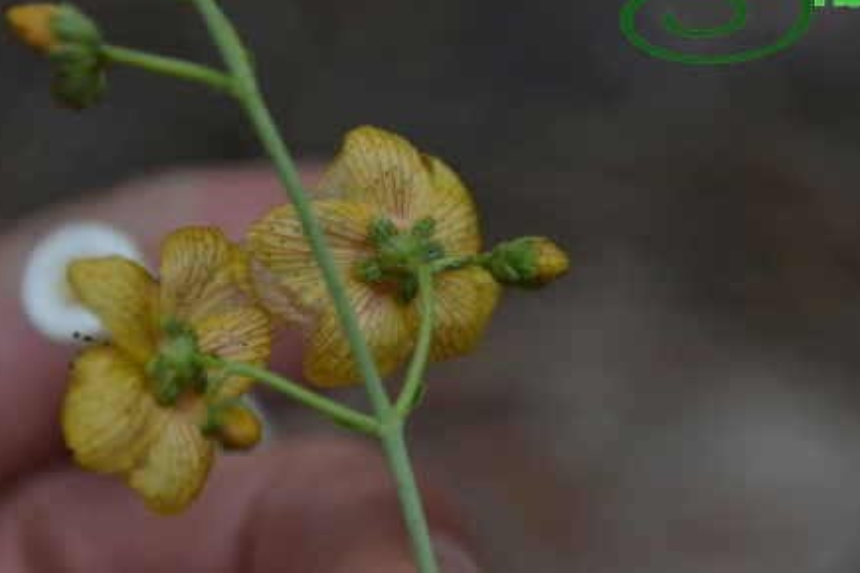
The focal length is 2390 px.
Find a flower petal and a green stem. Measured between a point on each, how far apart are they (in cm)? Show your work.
Flower petal: pixel (297, 259), depth ≈ 17.8 cm
Green stem: pixel (297, 394), depth ≈ 16.0 cm
Offset across the image ≈ 0.9 cm
Depth offset = 17.8 - 16.0 = 1.8 cm
Total distance = √(offset across the image² + depth offset²) = √(0.9² + 1.8²) = 2.0 cm
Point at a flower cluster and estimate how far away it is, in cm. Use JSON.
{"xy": [281, 277], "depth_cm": 17.9}
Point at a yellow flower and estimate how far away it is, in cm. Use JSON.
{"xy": [155, 360], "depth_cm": 17.0}
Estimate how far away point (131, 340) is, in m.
0.169
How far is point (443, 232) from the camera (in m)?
0.186
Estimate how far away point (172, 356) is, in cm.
17.0
